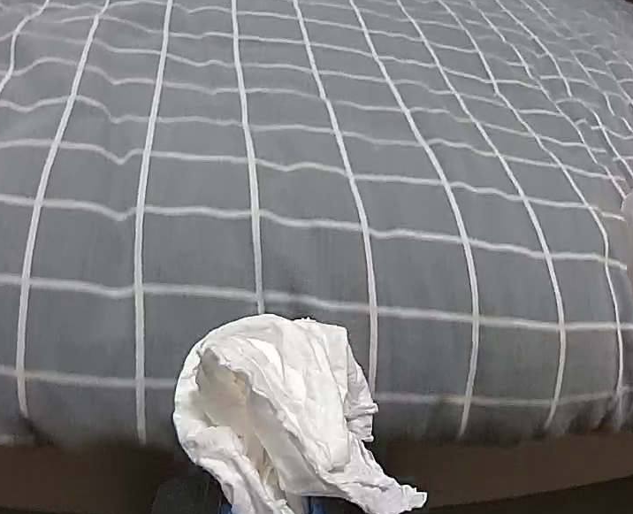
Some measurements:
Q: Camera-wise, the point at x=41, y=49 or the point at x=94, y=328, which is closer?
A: the point at x=94, y=328
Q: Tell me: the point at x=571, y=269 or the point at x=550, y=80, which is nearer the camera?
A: the point at x=571, y=269
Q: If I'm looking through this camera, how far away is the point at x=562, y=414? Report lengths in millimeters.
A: 249 millimeters
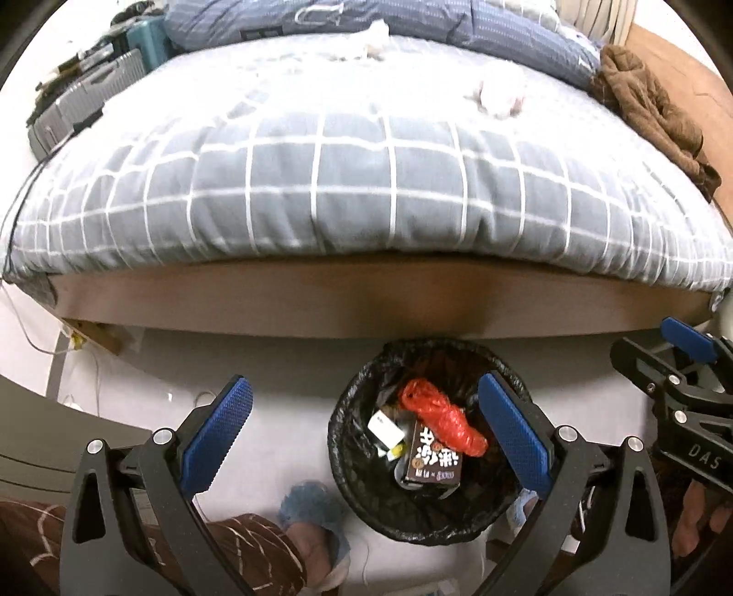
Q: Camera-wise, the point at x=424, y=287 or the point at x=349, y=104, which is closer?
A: the point at x=349, y=104
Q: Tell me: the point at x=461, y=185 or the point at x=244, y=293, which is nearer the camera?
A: the point at x=461, y=185
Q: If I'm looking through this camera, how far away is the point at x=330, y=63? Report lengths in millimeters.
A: 266 millimeters
